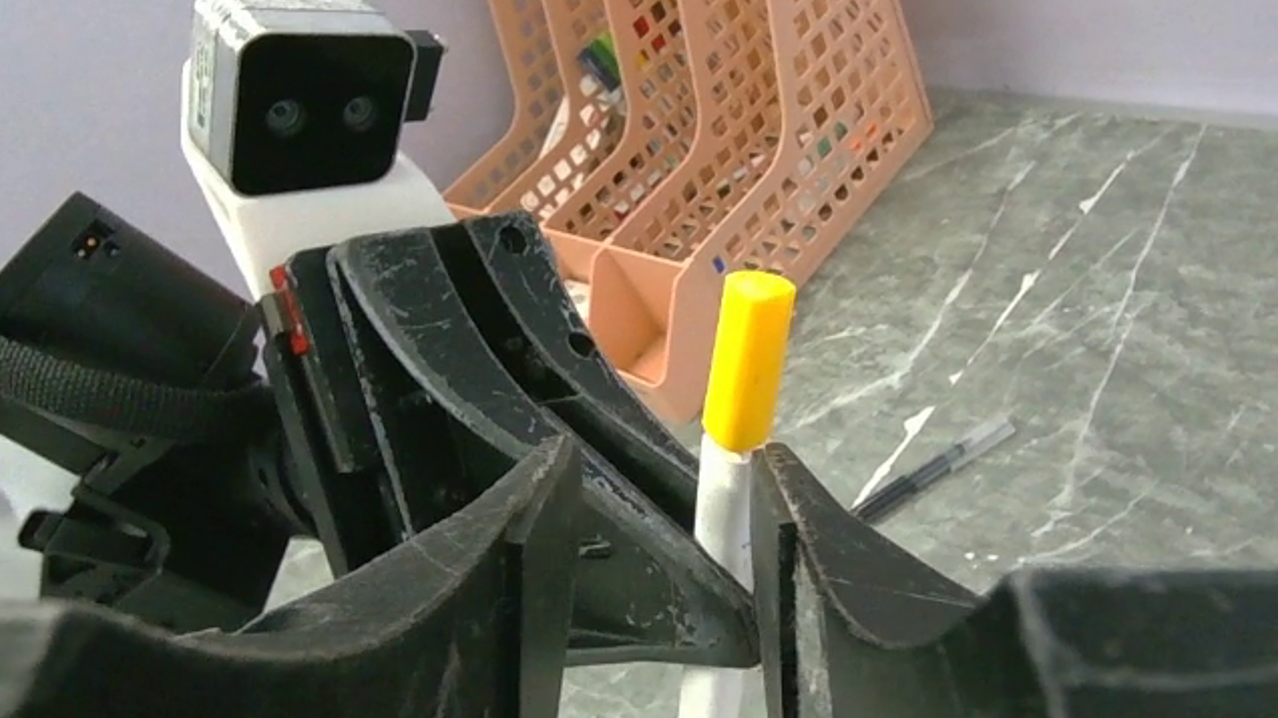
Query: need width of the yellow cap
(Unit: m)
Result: 0.012 meters
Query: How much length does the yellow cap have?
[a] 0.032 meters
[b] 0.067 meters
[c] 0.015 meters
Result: [a] 0.032 meters
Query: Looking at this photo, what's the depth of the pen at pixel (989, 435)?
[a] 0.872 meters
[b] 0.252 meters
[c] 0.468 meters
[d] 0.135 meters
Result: [c] 0.468 meters
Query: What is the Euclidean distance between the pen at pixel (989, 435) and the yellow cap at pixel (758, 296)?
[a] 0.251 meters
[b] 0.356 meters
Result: [b] 0.356 meters
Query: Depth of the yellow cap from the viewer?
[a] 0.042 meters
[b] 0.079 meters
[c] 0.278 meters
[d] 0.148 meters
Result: [d] 0.148 meters
